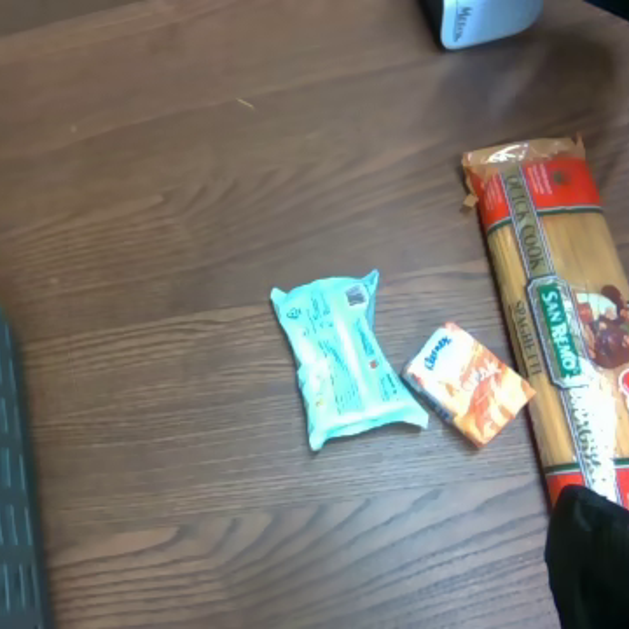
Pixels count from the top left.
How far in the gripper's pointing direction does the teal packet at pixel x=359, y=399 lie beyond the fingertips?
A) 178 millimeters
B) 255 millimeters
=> B)
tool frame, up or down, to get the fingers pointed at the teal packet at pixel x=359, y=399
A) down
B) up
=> A)
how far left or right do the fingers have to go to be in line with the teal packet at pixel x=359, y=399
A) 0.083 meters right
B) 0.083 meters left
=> A)
